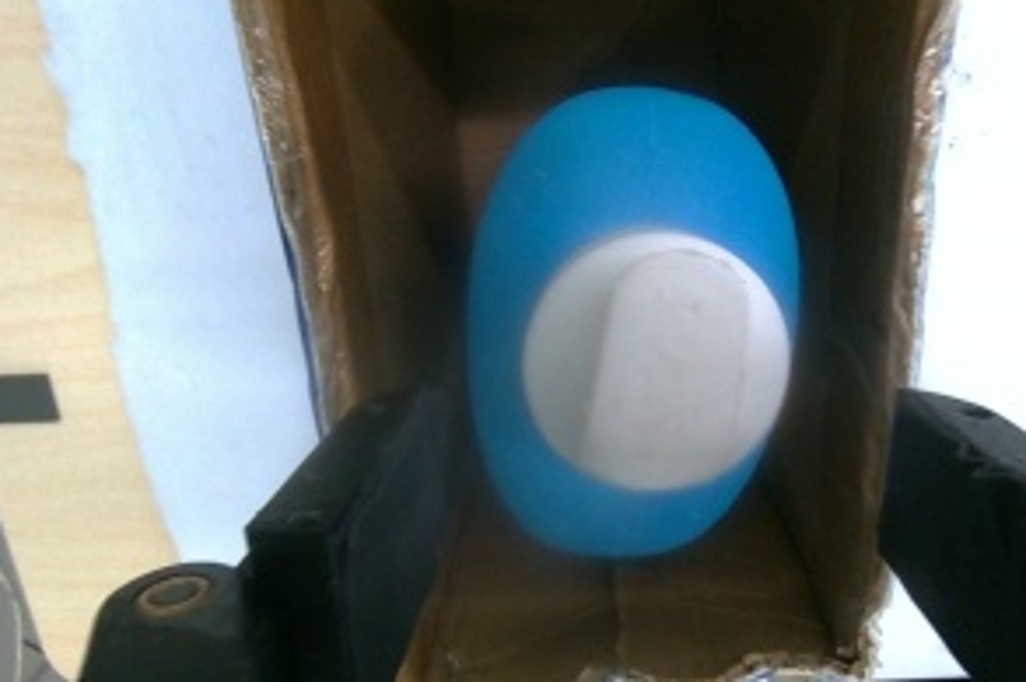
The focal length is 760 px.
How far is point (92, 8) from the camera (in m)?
0.255
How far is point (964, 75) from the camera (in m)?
0.262
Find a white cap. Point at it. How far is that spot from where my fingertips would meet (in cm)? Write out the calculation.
Where the fingertips would meet: pixel (653, 439), depth: about 11.4 cm
White cap: pixel (656, 334), depth: about 8.4 cm
Ahead = object depth - fingertip depth = 8.4 - 11.4 = -3.0 cm
Right of the fingertips: about -0.2 cm
Down from the fingertips: about -1.4 cm
Distance = sqrt(ahead^2 + right^2 + down^2) = sqrt((-3.0)^2 + (-0.2)^2 + (-1.4)^2) = 3.3 cm
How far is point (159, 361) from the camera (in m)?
0.295
